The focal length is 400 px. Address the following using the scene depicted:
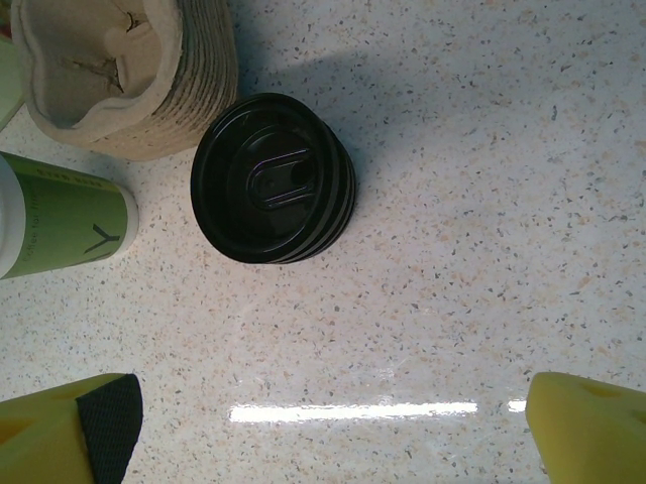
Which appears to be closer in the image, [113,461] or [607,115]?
[113,461]

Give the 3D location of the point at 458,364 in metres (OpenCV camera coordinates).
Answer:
(0.080, 0.071, 0.234)

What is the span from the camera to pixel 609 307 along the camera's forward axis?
0.208 m

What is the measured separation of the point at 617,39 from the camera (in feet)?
0.665

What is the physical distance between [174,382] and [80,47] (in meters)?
0.236

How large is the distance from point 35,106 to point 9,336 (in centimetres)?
26.5

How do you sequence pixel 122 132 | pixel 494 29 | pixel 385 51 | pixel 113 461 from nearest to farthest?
pixel 113 461
pixel 122 132
pixel 494 29
pixel 385 51

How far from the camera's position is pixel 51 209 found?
0.769ft

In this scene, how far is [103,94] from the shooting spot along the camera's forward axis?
0.234 m

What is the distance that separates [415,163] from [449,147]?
22mm

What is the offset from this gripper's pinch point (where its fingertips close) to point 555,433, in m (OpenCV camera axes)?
(0.047, 0.005, -0.011)

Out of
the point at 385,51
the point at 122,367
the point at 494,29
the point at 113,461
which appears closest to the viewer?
the point at 113,461

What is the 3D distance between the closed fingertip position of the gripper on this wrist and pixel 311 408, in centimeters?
19.0

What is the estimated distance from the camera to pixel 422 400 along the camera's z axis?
0.795 ft

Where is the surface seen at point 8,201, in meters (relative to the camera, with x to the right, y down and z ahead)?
(-0.169, -0.024, 0.209)

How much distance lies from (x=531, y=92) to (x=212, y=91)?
6.83 inches

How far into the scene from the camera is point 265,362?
0.278 metres

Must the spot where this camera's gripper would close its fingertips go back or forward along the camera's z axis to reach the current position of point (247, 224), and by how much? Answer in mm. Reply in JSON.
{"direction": "forward", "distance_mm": 138}

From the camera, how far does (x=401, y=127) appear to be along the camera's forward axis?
24.1cm

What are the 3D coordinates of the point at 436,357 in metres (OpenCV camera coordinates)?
(0.068, 0.067, 0.239)

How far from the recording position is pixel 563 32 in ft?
0.690

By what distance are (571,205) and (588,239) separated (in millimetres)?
20

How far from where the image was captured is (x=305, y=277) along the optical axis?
0.265m

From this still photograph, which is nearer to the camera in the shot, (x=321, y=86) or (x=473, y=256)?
(x=473, y=256)

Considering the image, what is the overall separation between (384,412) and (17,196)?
0.814 feet

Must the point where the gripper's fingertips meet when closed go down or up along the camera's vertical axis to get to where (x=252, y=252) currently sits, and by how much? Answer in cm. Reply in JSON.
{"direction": "up", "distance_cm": 3.1}

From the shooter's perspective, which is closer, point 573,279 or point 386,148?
point 573,279
